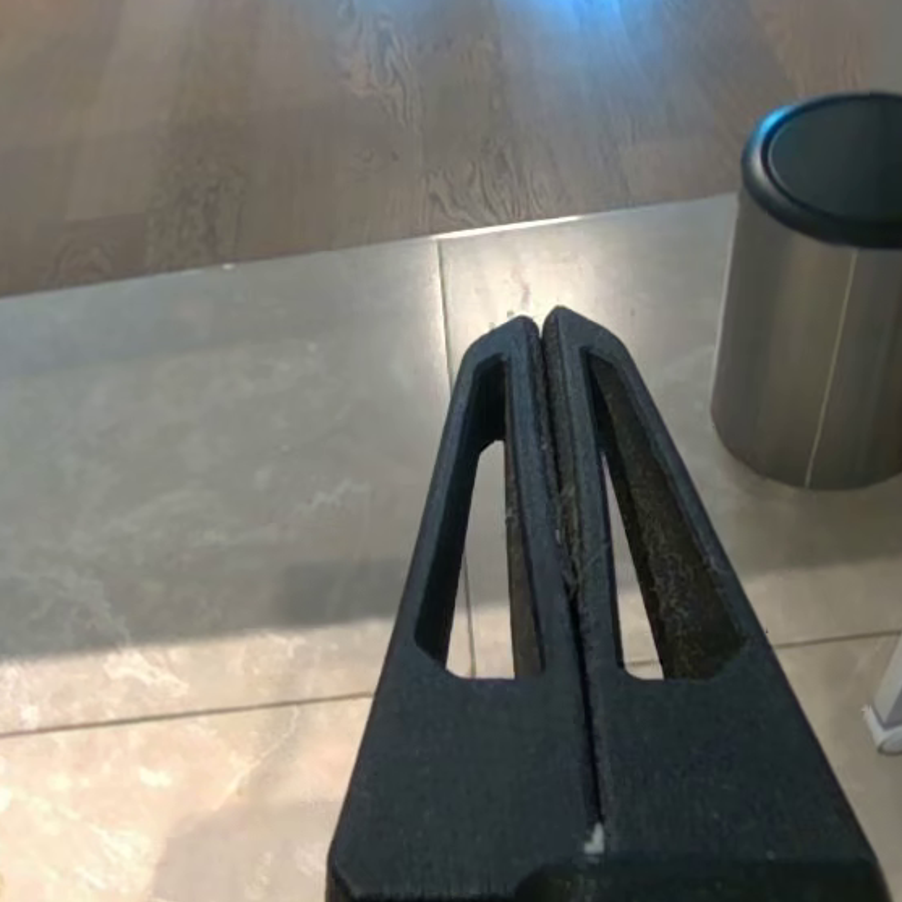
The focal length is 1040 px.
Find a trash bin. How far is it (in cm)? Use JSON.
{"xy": [868, 198], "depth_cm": 80.5}
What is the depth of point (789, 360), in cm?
89.9
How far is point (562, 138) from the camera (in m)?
1.38
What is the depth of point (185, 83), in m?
1.58
